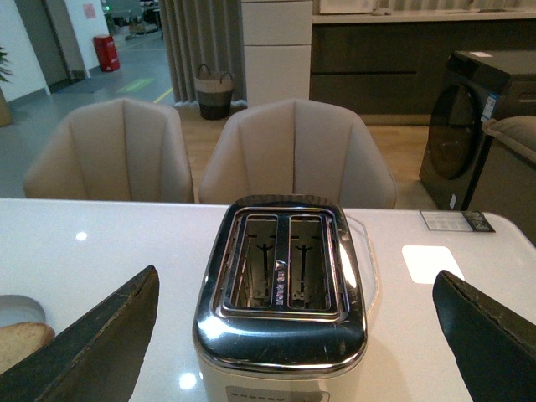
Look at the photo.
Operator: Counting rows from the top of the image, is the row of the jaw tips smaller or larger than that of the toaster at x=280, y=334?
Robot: Smaller
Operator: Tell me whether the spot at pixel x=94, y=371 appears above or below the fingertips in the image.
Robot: Below
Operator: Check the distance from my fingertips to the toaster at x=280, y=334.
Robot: About 0.195 m
